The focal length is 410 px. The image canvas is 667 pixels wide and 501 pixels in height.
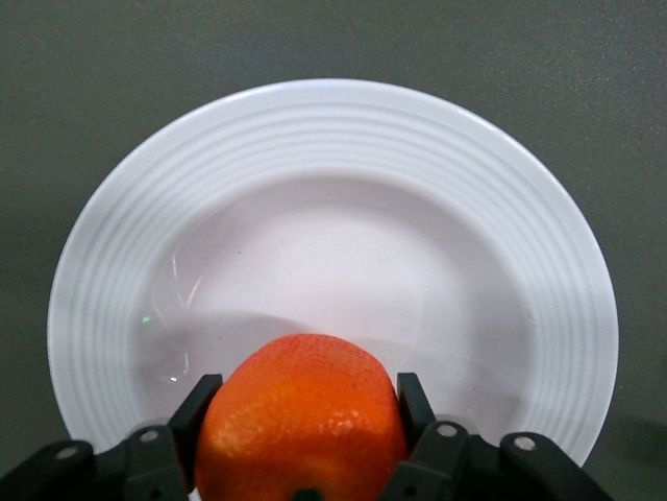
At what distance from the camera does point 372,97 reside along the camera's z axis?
0.135m

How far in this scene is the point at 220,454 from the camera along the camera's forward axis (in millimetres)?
109

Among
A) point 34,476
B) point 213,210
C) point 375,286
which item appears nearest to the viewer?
point 34,476

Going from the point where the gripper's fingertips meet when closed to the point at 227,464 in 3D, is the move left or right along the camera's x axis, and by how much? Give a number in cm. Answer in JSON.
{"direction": "left", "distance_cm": 1.9}

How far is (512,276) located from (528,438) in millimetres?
67

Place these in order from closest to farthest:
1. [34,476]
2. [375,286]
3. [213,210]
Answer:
[34,476] → [213,210] → [375,286]

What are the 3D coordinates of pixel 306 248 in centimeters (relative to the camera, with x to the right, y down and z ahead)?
(-1.3, -0.3, 17.1)

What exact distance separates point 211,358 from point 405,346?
0.088 meters

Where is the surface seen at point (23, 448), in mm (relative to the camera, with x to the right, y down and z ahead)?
(-163, 101, 209)

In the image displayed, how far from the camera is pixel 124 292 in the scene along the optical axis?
0.153 metres

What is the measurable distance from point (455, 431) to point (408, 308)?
71mm

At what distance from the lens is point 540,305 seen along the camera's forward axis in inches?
6.11

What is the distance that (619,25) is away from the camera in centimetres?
15.7

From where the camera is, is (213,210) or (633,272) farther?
(633,272)

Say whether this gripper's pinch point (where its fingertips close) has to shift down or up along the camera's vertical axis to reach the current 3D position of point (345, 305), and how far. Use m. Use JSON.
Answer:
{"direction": "up", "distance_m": 0.040}

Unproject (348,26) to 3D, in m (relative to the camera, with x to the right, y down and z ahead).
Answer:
(0.005, -0.090, 0.159)

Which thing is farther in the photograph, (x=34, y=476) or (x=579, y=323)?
(x=579, y=323)

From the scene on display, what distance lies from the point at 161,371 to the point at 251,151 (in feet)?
0.331

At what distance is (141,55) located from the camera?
0.163 meters

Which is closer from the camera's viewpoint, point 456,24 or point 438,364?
point 456,24

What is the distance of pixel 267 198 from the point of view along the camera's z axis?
153 mm

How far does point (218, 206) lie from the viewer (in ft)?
0.489

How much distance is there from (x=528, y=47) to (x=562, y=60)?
1.5 centimetres

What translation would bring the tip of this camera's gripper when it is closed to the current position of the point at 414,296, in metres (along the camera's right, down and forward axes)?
(0.044, -0.044, 0.011)

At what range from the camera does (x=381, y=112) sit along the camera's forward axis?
137mm

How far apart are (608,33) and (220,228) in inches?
6.71

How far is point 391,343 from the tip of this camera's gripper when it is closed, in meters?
0.045
